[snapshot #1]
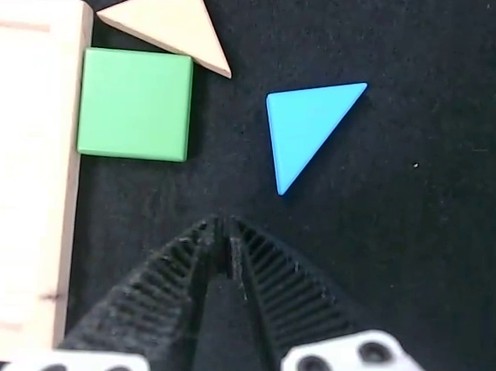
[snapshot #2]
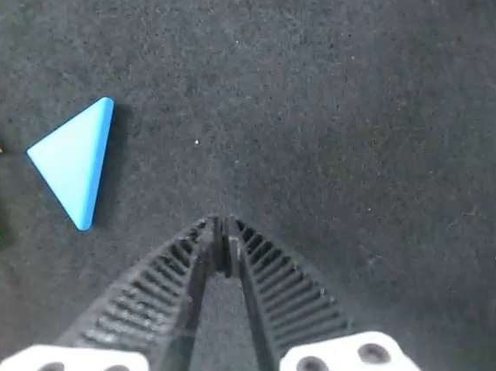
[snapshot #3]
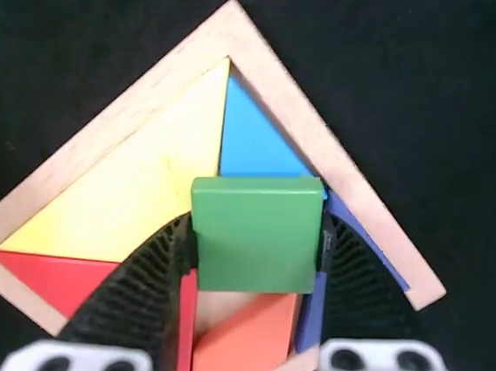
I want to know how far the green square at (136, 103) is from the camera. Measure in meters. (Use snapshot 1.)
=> It's 0.135 metres away.
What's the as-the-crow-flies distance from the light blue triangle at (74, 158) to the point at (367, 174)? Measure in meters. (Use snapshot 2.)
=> It comes to 0.103 metres.
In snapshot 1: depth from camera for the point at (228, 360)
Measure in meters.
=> Roughly 0.144 metres.
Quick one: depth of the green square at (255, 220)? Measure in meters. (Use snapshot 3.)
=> 0.125 metres from the camera.
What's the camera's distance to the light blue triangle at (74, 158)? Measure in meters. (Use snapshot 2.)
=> The camera is 0.140 metres from the light blue triangle at (74, 158).
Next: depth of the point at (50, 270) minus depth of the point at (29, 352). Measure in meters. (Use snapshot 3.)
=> 0.069 metres, approximately.
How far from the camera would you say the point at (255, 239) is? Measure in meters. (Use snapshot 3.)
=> 0.128 metres or so.
